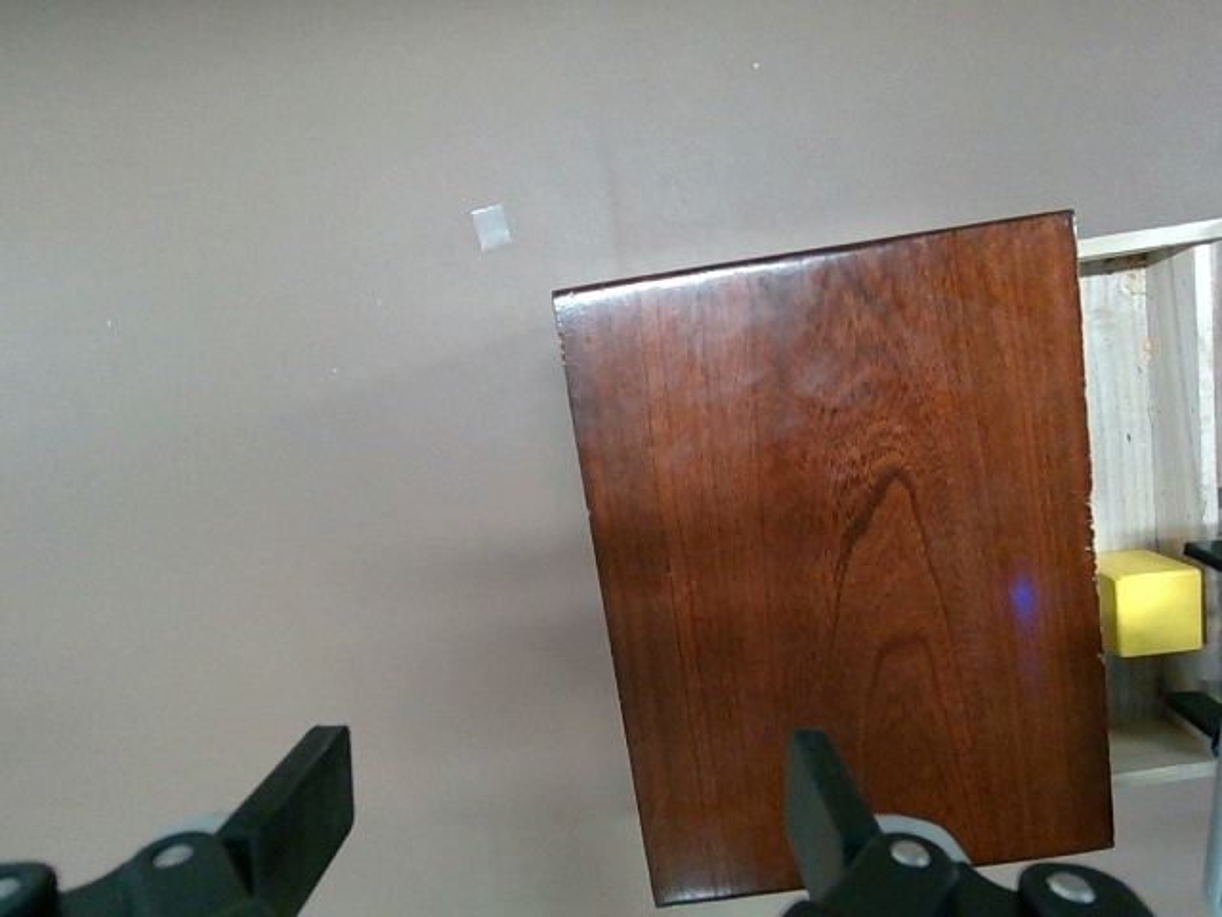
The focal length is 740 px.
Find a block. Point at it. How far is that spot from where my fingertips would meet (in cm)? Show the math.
Where the fingertips would meet: at (570, 746), depth ~ 16.4 cm
Block: at (1152, 604), depth ~ 41.9 cm
Ahead = object depth - fingertip depth = 41.9 - 16.4 = 25.5 cm
Right of the fingertips ~ 31.7 cm
Down from the fingertips ~ 1.7 cm
Distance = sqrt(ahead**2 + right**2 + down**2) = sqrt(25.5**2 + 31.7**2 + 1.7**2) = 40.7 cm
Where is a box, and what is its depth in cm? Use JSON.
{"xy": [841, 556], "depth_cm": 38.0}
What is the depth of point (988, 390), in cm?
36.6
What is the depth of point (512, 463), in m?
0.588
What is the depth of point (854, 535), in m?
0.378
